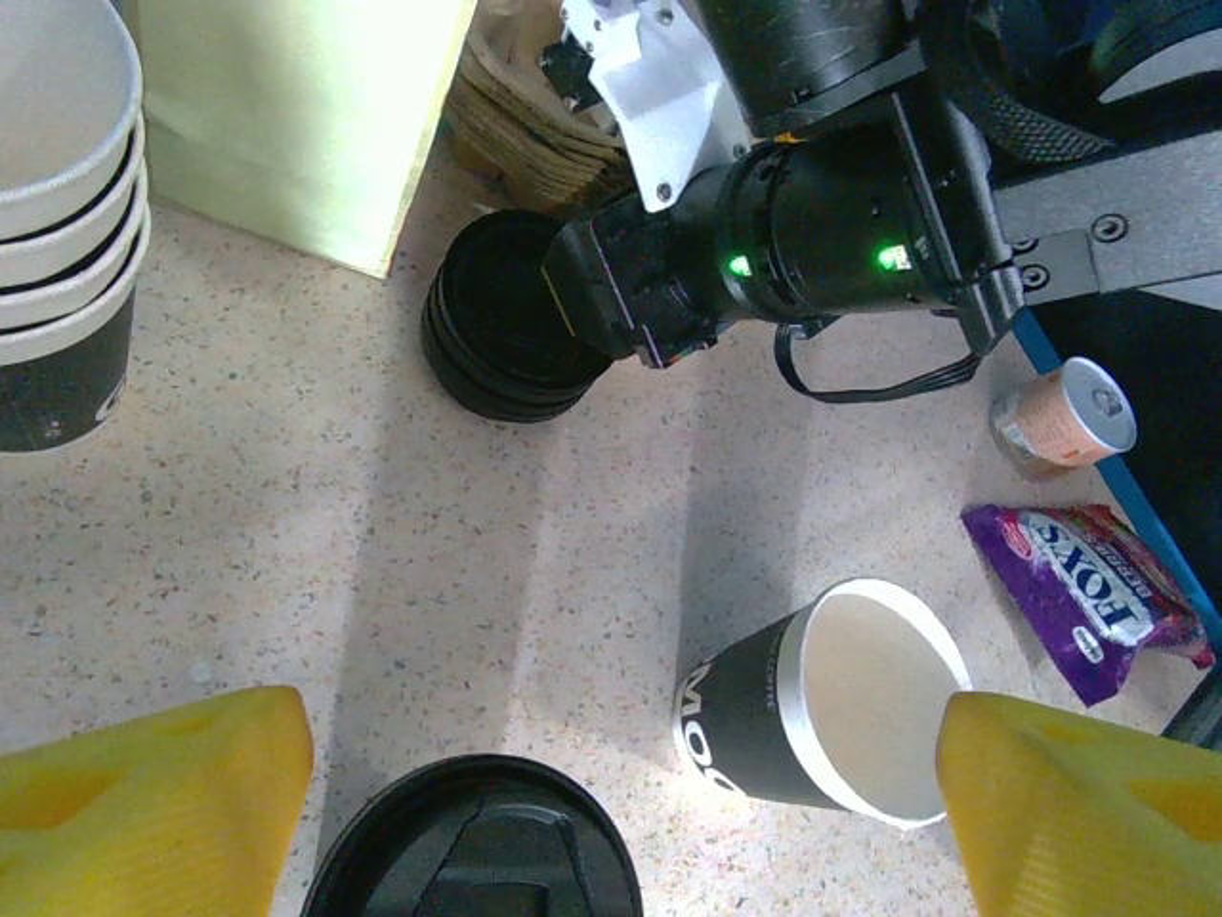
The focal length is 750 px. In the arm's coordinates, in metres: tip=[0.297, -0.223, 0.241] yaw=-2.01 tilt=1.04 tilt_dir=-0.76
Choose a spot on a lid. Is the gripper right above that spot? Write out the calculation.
Lid: at (482, 835)
Spot straight below the gripper: (403, 787)
Error right in the picture ≈ 0.019 m
Error up in the picture ≈ -0.011 m
Picture right, in the arm's axes = (cos(yaw), sin(yaw)) = (cos(-2.01), sin(-2.01)) = (-0.425, -0.905)
Picture up, in the arm's axes = (-sin(yaw), cos(yaw)) = (0.905, -0.425)
Move = error right · picture right + error up · picture up = 0.019 · (-0.425, -0.905) + (-0.011) · (0.905, -0.425) = (-0.018, -0.013) m
Goal = tip + move = (0.297, -0.223) + (-0.018, -0.013) = (0.279, -0.236) m
Distance to move = √((-0.018)² + (-0.013)²) = 0.022 m
Lined up (within 0.02 m)? 0.022 ≥ 0.02, so no
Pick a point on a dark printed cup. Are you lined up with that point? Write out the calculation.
Dark printed cup: at (816, 711)
Spot straight below the gripper: (403, 787)
Error right in the picture ≈ 0.139 m
Error up in the picture ≈ 0.030 m
Picture right, in the arm's axes = (cos(yaw), sin(yaw)) = (cos(-2.01), sin(-2.01)) = (-0.425, -0.905)
Picture up, in the arm's axes = (-sin(yaw), cos(yaw)) = (0.905, -0.425)
Move = error right · picture right + error up · picture up = 0.139 · (-0.425, -0.905) + 0.030 · (0.905, -0.425) = (-0.032, -0.139) m
Goal = tip + move = (0.297, -0.223) + (-0.032, -0.139) = (0.265, -0.362) m
Distance to move = √((-0.032)² + (-0.139)²) = 0.143 m
Lined up (within 0.02 m)? 0.143 ≥ 0.02, so no
